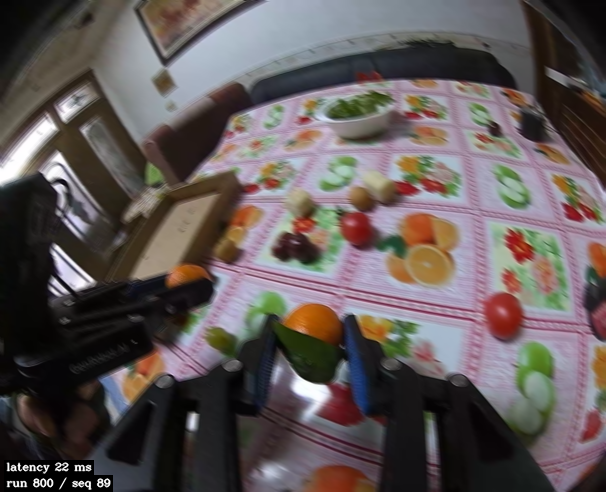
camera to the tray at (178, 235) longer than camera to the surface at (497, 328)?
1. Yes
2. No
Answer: 1
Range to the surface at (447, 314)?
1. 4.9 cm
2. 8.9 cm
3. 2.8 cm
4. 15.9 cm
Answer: 4
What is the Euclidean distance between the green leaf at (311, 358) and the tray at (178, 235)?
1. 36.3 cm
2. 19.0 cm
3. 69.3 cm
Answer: 1
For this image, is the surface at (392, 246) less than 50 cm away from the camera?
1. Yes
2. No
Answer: 1
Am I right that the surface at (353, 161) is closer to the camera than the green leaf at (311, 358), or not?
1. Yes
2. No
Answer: 2
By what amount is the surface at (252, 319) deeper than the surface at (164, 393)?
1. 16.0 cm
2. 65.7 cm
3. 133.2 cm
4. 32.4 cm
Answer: 1
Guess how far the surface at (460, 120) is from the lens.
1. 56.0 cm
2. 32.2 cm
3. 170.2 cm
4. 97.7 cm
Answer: 2
